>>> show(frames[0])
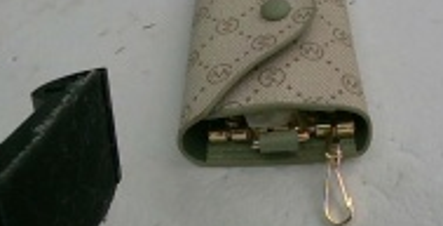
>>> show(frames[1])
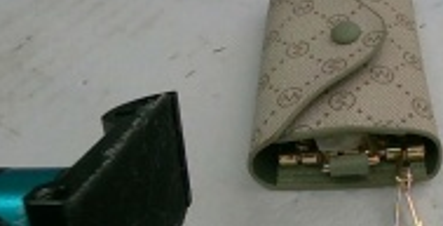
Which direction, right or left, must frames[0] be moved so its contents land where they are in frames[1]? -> right
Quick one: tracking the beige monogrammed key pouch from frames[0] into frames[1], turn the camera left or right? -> right
